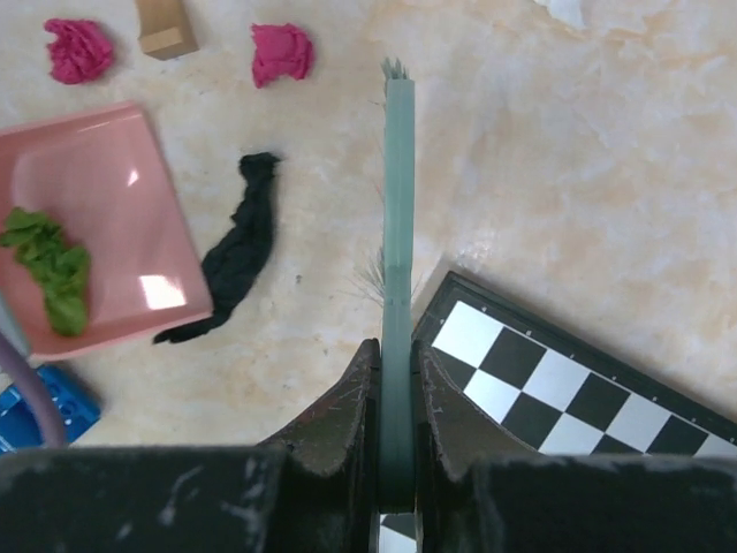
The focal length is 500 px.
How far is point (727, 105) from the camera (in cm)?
32.4
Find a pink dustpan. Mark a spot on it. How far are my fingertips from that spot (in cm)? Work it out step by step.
Where the fingertips would meet: pixel (400, 348), depth ≈ 14.9 cm
Pink dustpan: pixel (76, 167), depth ≈ 32.5 cm
Forward = object depth − fingertip depth = 32.5 − 14.9 = 17.6 cm
Right of the fingertips ≈ -21.8 cm
Down from the fingertips ≈ -9.5 cm
Total distance = √(forward² + right² + down²) = √(17.6² + (-21.8)² + (-9.5)²) = 29.6 cm
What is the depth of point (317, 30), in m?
0.308
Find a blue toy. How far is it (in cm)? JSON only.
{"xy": [1, 431], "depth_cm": 33.4}
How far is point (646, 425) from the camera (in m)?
0.357
